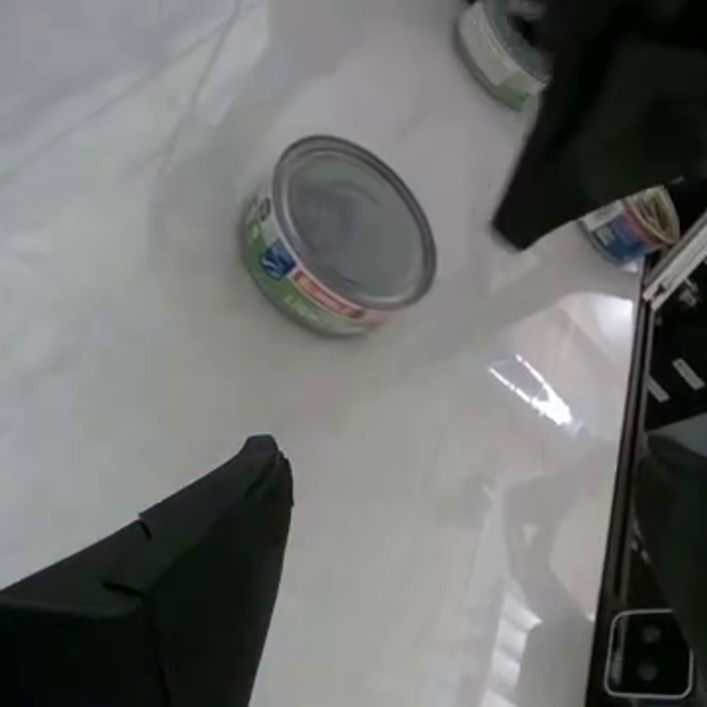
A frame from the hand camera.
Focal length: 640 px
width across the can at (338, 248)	7 cm.
